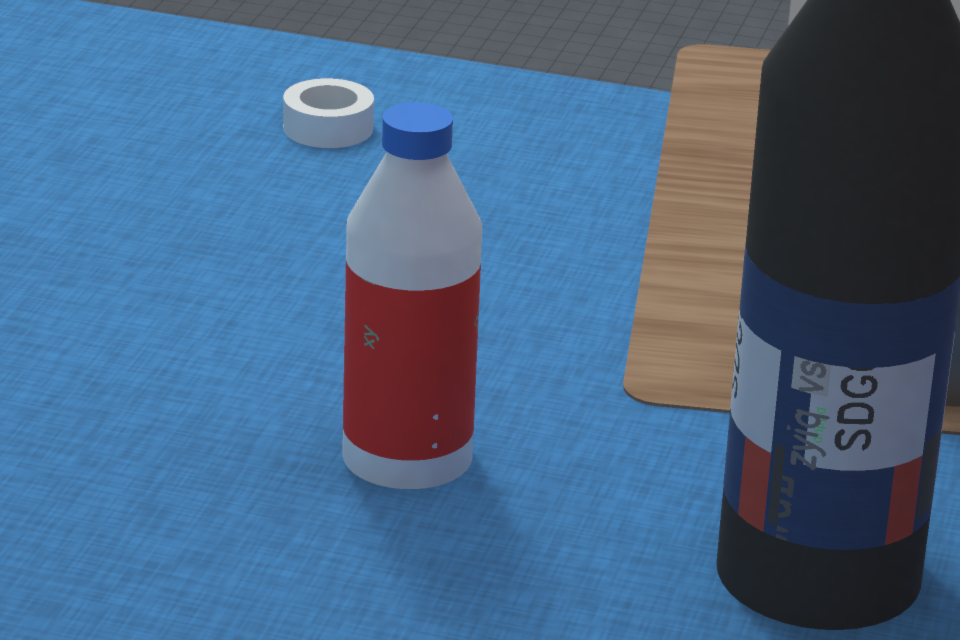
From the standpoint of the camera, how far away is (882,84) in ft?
3.704

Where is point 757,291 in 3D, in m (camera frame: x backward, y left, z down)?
(-1.193, -0.111, -0.011)

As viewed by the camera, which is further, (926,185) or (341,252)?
(341,252)

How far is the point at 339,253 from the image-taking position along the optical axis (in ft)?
4.984

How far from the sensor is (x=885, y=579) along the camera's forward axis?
1.237 m

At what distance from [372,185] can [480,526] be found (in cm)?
15.7

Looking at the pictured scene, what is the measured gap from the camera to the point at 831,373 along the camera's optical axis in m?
1.184

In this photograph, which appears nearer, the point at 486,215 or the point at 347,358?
the point at 347,358

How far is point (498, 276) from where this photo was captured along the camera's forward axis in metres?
1.504

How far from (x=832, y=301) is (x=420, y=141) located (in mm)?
198

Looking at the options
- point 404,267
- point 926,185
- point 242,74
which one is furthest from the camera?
point 242,74

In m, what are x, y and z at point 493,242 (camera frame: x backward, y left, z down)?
(-1.536, -0.007, -0.040)

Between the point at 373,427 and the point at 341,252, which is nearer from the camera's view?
the point at 373,427

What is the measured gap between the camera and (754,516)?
1.233 m

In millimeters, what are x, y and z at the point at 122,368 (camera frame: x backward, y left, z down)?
(-1409, 169, 23)

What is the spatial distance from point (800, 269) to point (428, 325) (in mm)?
190

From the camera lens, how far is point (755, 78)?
172.5 centimetres

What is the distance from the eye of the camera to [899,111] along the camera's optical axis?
113.0cm

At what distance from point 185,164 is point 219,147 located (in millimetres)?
28

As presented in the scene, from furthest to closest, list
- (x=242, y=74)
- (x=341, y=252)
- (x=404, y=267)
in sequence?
(x=242, y=74) → (x=341, y=252) → (x=404, y=267)

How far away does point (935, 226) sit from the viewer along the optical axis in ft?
3.802

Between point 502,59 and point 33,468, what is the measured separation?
8.965 feet

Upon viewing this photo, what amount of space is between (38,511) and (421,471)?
0.169 meters
